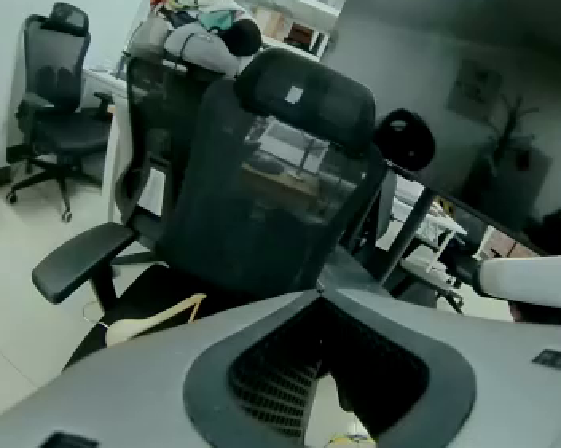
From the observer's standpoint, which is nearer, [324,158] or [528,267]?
[528,267]

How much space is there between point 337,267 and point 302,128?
49.6 centimetres

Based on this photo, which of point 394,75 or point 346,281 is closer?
point 394,75

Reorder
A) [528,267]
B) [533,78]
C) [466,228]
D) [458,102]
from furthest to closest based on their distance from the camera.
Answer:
[466,228] > [458,102] > [533,78] > [528,267]

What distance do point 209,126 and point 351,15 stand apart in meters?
0.816

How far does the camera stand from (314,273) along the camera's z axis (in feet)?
2.318

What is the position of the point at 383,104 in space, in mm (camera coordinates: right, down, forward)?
(316, -365, 635)

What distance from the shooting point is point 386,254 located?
808mm

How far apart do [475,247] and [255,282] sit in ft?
6.174

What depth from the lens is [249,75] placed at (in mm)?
495

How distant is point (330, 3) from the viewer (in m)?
2.190

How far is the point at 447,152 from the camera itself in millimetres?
477

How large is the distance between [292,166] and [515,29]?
675mm

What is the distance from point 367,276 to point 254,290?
1.293ft

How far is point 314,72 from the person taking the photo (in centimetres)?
50.8

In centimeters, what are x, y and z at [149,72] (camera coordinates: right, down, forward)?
(-45.3, -46.4, 65.6)

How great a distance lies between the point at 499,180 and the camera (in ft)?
1.232

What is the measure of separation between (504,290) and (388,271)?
0.754 m

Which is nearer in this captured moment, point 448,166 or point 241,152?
point 448,166

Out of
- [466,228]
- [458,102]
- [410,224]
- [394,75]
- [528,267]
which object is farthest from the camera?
[466,228]

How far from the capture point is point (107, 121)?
1424 millimetres

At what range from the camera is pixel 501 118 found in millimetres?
352

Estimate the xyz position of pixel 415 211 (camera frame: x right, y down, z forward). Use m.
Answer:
(0.437, -0.027, 0.715)
